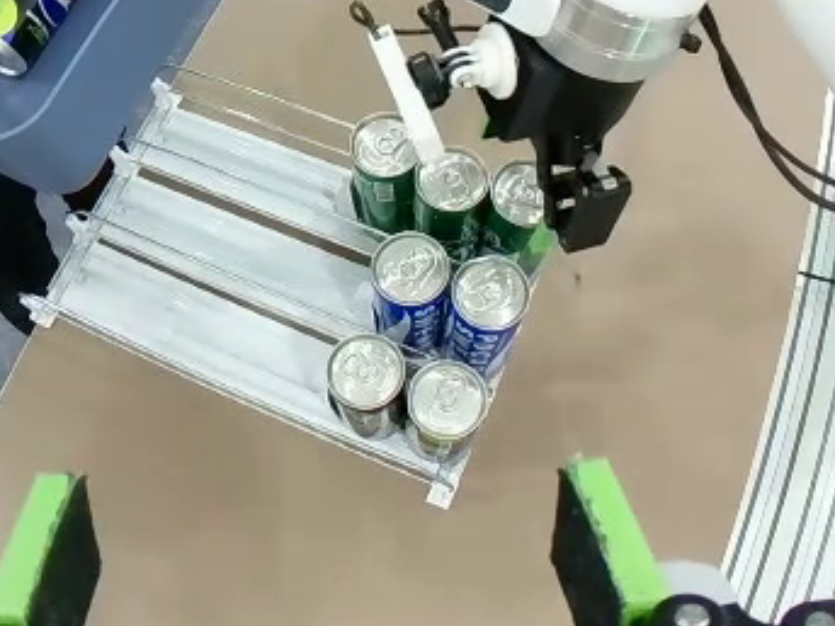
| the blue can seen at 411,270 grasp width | 4.7cm. |
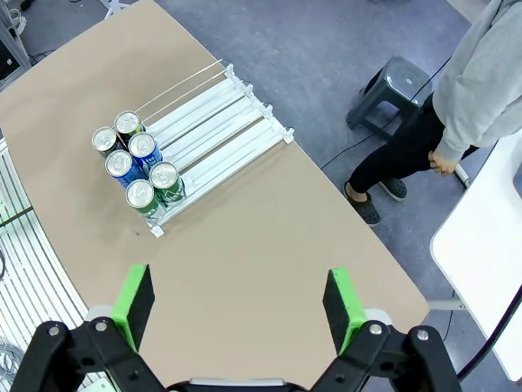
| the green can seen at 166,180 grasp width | 4.8cm. |
